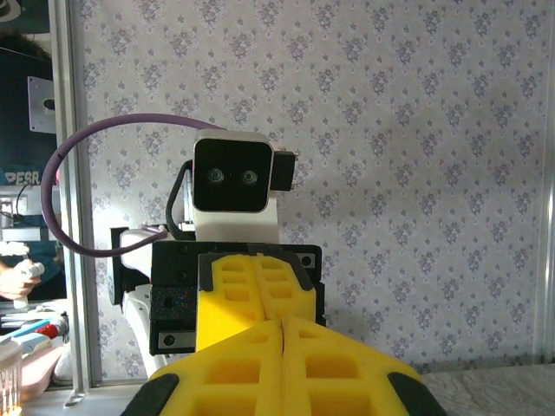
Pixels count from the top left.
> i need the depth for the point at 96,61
~0.652 m.
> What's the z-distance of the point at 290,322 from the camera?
~0.087 m.
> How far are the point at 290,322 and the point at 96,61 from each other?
~0.739 m.
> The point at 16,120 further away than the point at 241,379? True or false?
True.
